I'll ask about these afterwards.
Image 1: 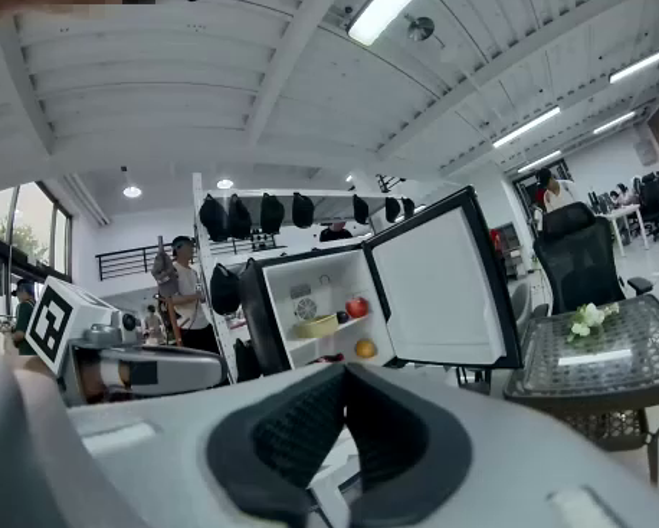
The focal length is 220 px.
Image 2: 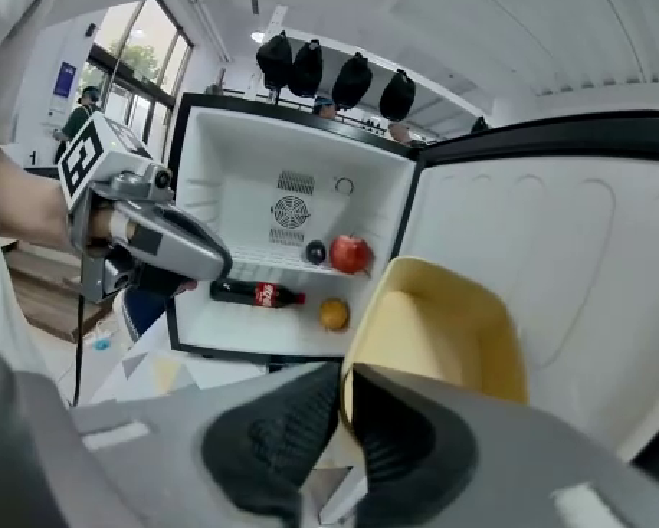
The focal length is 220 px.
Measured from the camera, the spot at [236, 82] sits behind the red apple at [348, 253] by 275 centimeters.
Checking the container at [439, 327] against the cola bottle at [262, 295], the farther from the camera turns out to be the cola bottle.
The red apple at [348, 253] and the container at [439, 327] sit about 25 centimeters from each other.
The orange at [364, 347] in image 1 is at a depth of 79 centimeters.
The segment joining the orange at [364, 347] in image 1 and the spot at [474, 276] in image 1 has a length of 49 centimeters.
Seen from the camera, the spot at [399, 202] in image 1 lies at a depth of 204 centimeters.
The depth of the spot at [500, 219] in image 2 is 17 centimeters.
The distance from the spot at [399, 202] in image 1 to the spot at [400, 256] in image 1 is 159 centimeters.
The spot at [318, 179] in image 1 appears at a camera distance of 335 centimeters.
